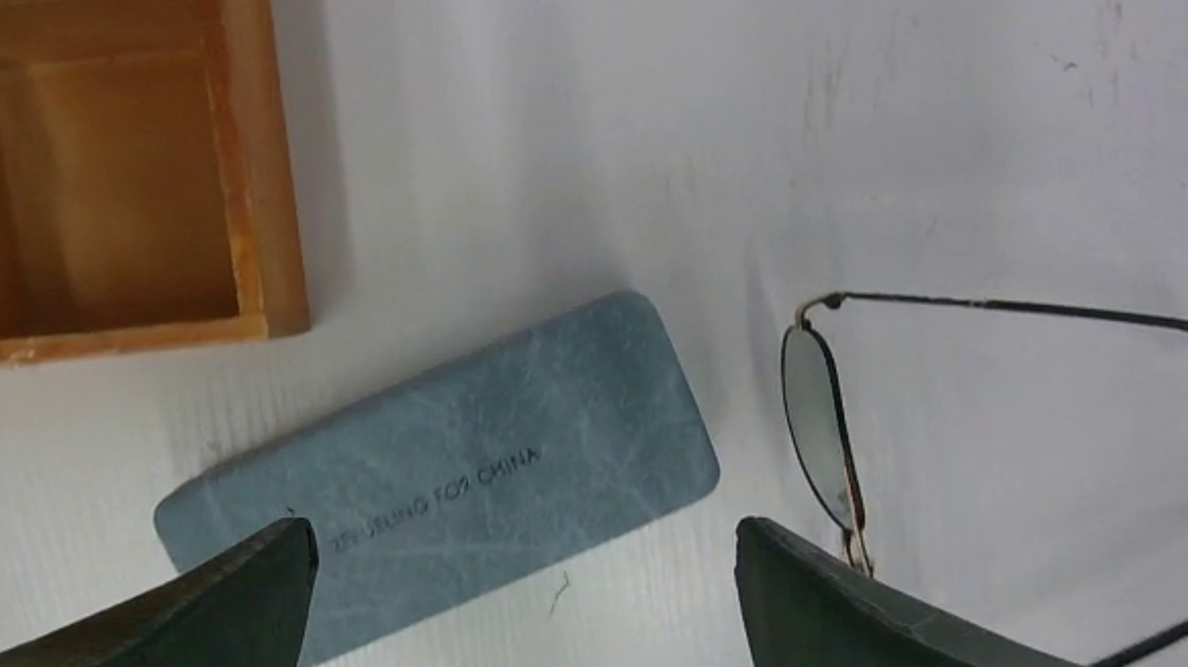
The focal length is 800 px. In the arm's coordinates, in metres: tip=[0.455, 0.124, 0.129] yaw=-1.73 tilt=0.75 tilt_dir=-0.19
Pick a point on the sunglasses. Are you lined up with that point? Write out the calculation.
Sunglasses: pixel (825, 430)
Where the gripper would land if it went straight down: (519, 459)
Gap right in the picture ≈ 0.103 m
Gap up in the picture ≈ 0.003 m
Picture right, in the arm's axes = (cos(yaw), sin(yaw)) = (cos(-1.73), sin(-1.73)) = (-0.159, -0.987)
Picture up, in the arm's axes = (-sin(yaw), cos(yaw)) = (0.987, -0.159)
Move = gap right * picture right + gap up * picture up = 0.103 * (-0.159, -0.987) + 0.003 * (0.987, -0.159) = (-0.013, -0.102) m
Goal = tip + move = (0.455, 0.124) + (-0.013, -0.102) = (0.442, 0.022) m
Distance to move = sqrt((-0.013)^2 + (-0.102)^2) = 0.103 m
Lined up (within 0.02 m)? 0.103 >= 0.02, so no
